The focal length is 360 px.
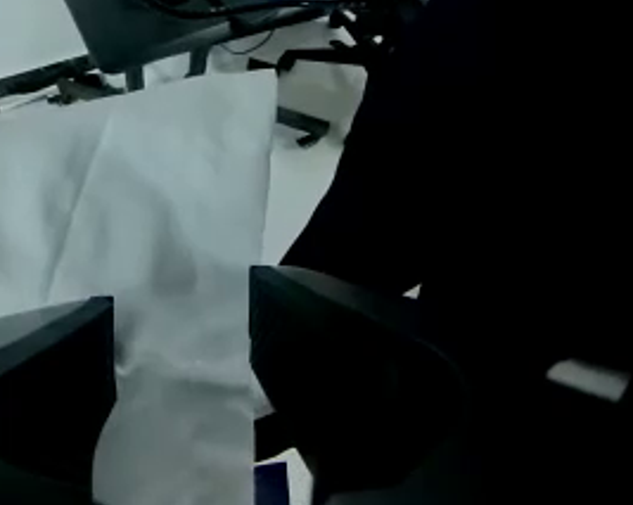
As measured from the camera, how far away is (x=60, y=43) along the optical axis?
725 millimetres

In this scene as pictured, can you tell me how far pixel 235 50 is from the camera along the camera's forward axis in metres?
1.133

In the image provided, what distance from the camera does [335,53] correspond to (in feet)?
3.711

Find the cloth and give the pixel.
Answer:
[174,221]

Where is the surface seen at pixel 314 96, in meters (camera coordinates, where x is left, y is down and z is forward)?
(-0.015, -0.535, 1.209)

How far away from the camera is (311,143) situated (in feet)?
3.640

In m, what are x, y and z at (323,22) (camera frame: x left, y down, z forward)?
(-0.088, -0.933, 1.334)

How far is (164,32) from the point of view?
0.391 meters

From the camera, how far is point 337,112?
4.018ft

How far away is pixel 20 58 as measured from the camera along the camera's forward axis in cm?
67.6

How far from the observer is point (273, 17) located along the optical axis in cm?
46.8
